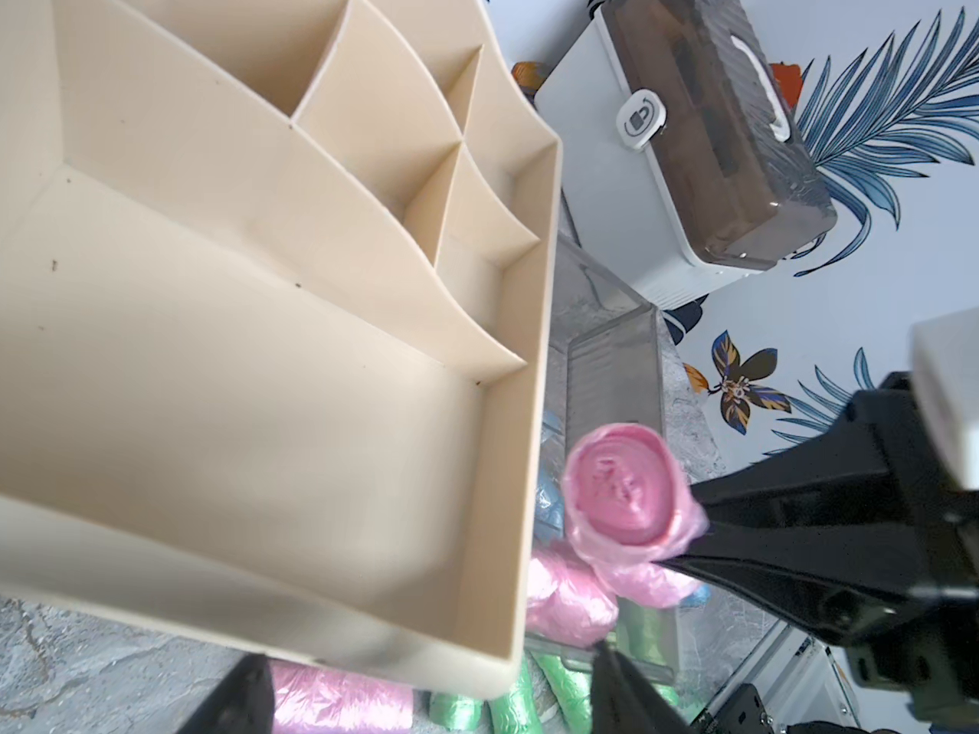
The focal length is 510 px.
Which horizontal direction in the frame leads the pink roll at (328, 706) to the organizer at (134, 223)?

left

After a forward step of 2 in, would the gripper's fingertips sit beyond the pink roll?

No.

With respect to the pink roll, where is the organizer at (134, 223) in depth from the camera: closer or farther?

closer

If you start at the pink roll and move toward the organizer at (134, 223) in the picture, do you go down or up?

up

